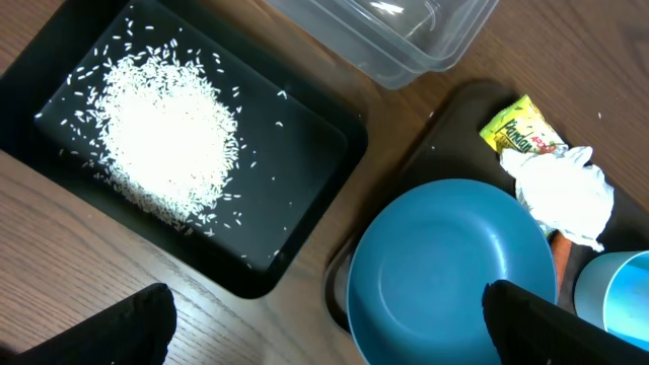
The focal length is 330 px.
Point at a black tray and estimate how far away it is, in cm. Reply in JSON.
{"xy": [307, 152], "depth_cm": 32.5}
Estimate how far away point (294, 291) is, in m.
0.320
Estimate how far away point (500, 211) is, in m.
0.319
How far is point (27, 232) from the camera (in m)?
0.289
